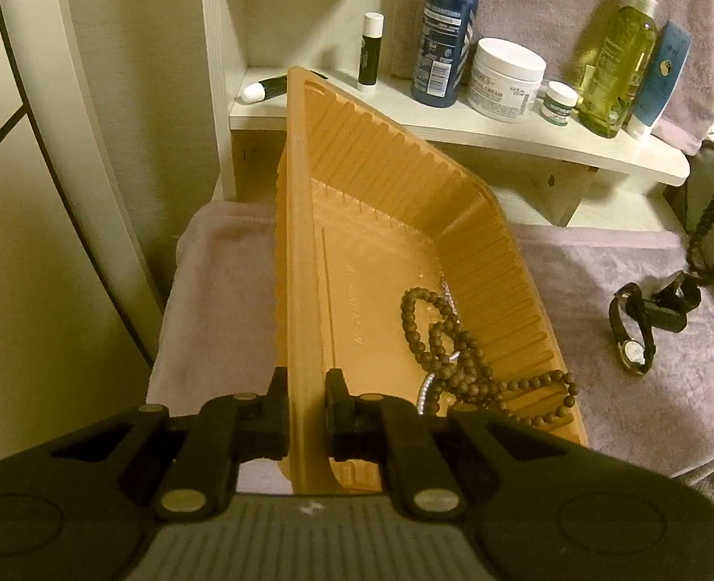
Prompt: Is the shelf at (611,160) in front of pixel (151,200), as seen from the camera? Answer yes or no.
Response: Yes

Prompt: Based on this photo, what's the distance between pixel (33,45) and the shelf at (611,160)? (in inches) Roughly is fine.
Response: 22 inches

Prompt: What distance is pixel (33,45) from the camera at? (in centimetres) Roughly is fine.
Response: 26 centimetres

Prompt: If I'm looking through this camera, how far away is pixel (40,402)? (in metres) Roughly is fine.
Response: 0.38 metres

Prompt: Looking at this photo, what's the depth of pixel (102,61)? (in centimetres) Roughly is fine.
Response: 34 centimetres

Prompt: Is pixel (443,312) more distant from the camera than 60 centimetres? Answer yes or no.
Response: No

